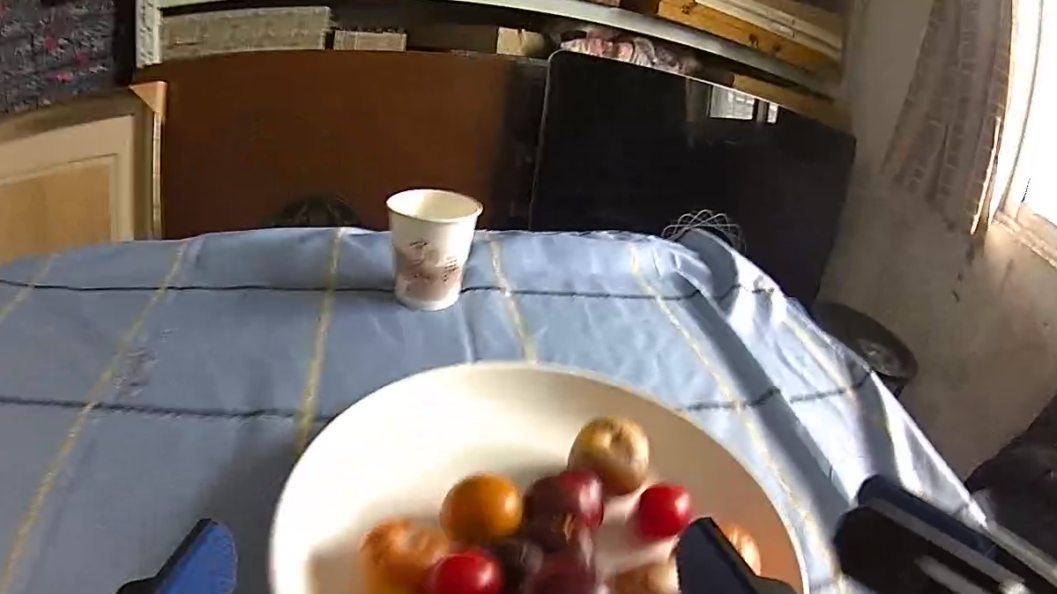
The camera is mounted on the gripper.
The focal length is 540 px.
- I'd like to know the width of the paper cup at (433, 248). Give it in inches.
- 2.4 inches
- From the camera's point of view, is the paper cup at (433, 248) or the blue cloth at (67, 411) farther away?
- the paper cup
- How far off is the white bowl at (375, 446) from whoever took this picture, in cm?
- 27.9 centimeters
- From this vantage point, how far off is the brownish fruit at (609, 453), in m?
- 0.267 meters
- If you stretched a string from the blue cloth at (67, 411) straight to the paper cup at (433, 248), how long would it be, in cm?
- 29.4 centimeters
